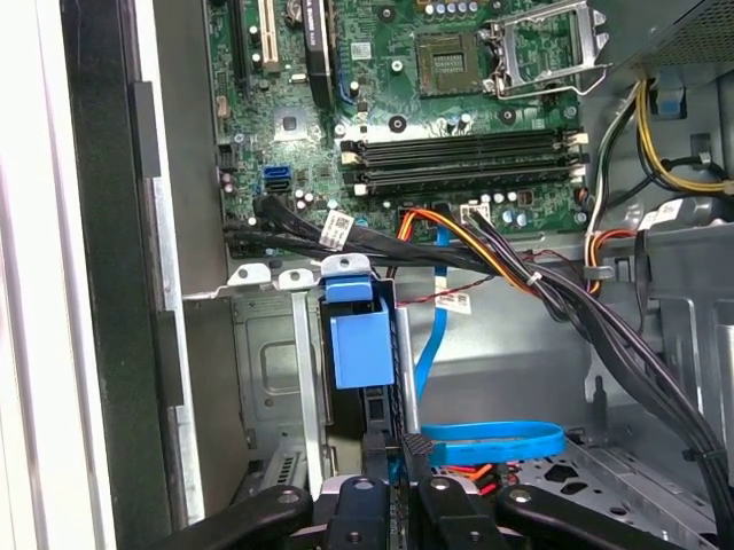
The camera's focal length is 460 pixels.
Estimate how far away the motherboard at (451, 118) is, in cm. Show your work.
Actual size ≈ 24.4 cm
Opposite edges: (216, 118), (578, 118)
Size in the image = 578 − 216 = 362 px
Distance = focal length × actual size ÷ size in the image = 460 × 24.4 ÷ 362 = 31.0 cm
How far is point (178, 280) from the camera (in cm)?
15.2
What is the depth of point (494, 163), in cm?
29.8
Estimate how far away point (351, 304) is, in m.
0.165
